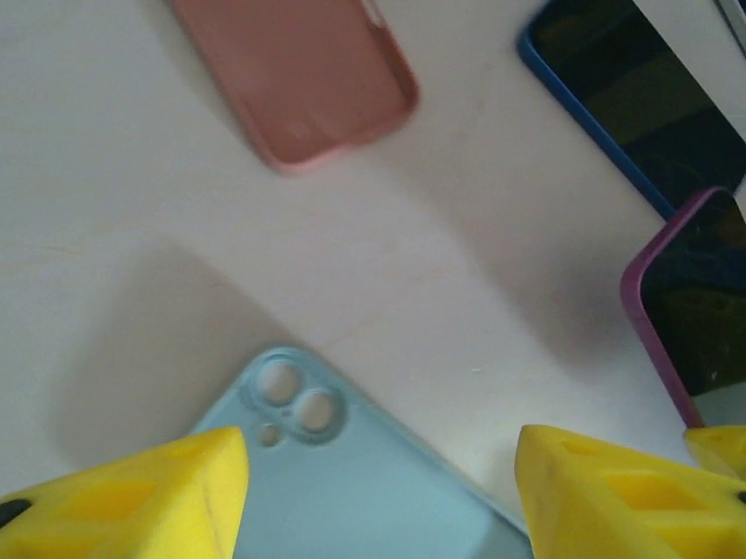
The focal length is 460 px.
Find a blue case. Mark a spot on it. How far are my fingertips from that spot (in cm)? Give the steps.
Where the fingertips would meet: at (381, 449), depth: about 9.4 cm
Blue case: at (529, 57), depth: about 21.9 cm
Forward = object depth - fingertip depth = 21.9 - 9.4 = 12.5 cm
Right of the fingertips: about 7.4 cm
Down from the fingertips: about -14.2 cm
Distance = sqrt(forward^2 + right^2 + down^2) = sqrt(12.5^2 + 7.4^2 + (-14.2)^2) = 20.3 cm
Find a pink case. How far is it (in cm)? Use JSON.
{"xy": [635, 270], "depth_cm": 16.8}
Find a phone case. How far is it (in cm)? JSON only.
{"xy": [345, 486], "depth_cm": 17.4}
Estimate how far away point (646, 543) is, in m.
0.053
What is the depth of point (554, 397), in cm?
20.8
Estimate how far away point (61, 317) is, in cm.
15.2
